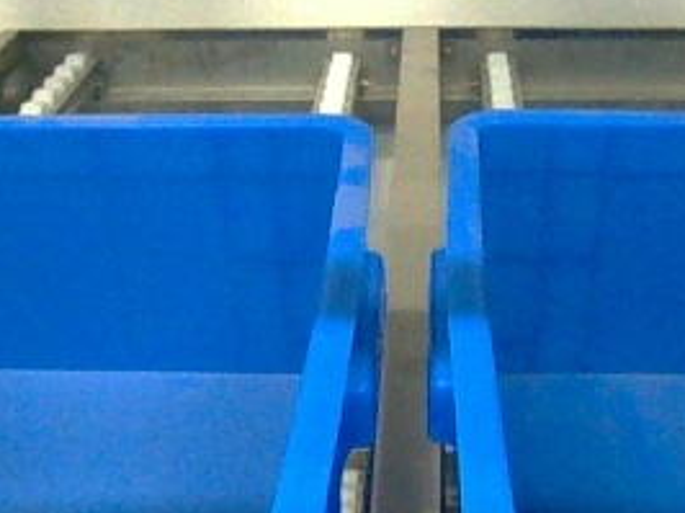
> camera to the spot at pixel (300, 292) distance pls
57.8 cm.
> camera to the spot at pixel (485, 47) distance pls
114.1 cm.
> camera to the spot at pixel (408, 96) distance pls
95.9 cm.
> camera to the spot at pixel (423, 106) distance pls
94.0 cm.
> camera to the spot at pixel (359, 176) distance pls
47.7 cm.
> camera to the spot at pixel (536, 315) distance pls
57.7 cm.
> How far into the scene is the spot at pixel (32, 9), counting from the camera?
116.8 cm.
